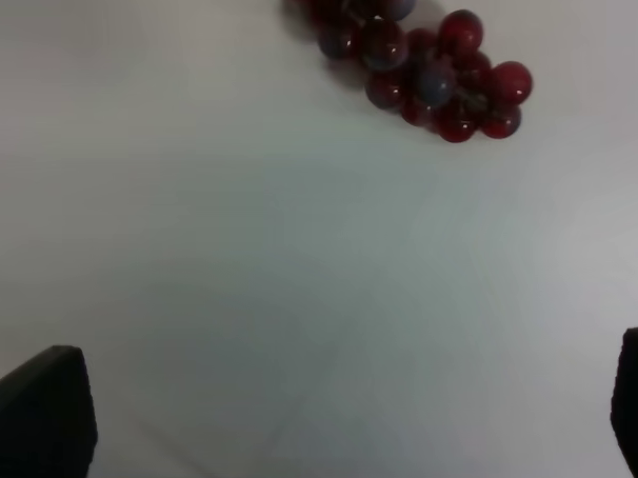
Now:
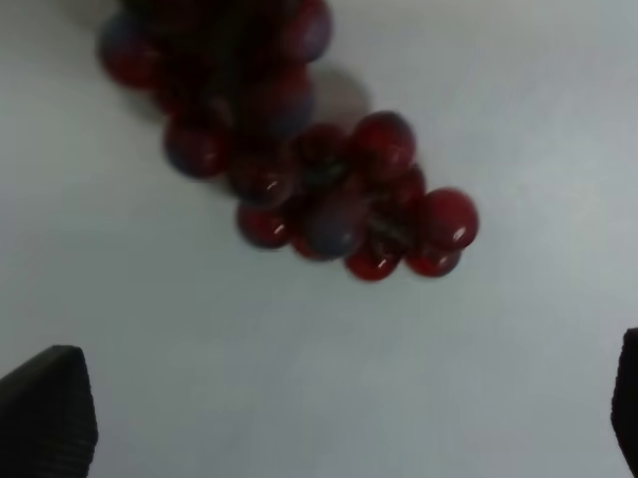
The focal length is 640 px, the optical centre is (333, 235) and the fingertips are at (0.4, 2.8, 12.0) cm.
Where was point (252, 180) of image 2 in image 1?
[380, 50]
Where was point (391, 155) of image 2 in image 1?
[467, 36]
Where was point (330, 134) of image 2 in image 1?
[423, 33]
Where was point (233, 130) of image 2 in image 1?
[362, 26]
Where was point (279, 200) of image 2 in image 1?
[397, 63]
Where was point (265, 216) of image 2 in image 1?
[386, 82]
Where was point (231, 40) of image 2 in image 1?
out of view
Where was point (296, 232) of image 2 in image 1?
[407, 92]
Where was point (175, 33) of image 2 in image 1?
out of view
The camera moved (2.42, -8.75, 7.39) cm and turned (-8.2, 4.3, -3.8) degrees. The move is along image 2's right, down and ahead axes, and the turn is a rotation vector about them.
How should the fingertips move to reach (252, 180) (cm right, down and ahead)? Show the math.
Same point in image 1: (380, 50)
Lens distortion: small
With the camera's turn undone = (380, 50) rotated by (8.2, -4.3, 3.8) degrees = (349, -51)
Parallax in y = -51 − 180 = -231 px
Pixels from centre = -51 − 235 = -286 px
Depth = (focal length × move down − pixels from centre × move ahead) / parallax = (640 × (-8.75) − (-286) × 7.39) / (-231) = (-5600 − (-2113.54)) / (-231) = -3486.46 / (-231) = 15.1 cm
Right of the camera = (x − centre x) × depth / focal length = (252 − 333) × 15.1 / 640 = -1.9 cm
Down from the camera = (y − centre y) × depth / focal length = (180 − 235) × 15.1 / 640 = -1.3 cm
Offset = (right, down, depth) − fingertips = (-1.9, -1.3, 15.1) − (0.4, 2.8, 12.0) = (-2.3, -4.1, 3.1) cm
Between the fingers? no
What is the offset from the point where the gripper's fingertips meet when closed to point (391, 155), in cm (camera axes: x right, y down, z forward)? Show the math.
Same point in image 1: (467, 36)
Lens distortion: small
With the camera's turn undone = (467, 36) rotated by (8.2, -4.3, 3.8) degrees = (440, -58)
Parallax in y = -58 − 155 = -213 px
Pixels from centre = -58 − 235 = -293 px
Depth = (focal length × move down − pixels from centre × move ahead) / parallax = (640 × (-8.75) − (-293) × 7.39) / (-213) = (-5600 − (-2165.27)) / (-213) = -3434.73 / (-213) = 16.1 cm
Right of the camera = (x − centre x) × depth / focal length = (391 − 333) × 16.1 / 640 = 1.5 cm
Down from the camera = (y − centre y) × depth / focal length = (155 − 235) × 16.1 / 640 = -2.0 cm
Offset = (right, down, depth) − fingertips = (1.5, -2.0, 16.1) − (0.4, 2.8, 12.0) = (1.1, -4.8, 4.1) cm
Between the fingers? no
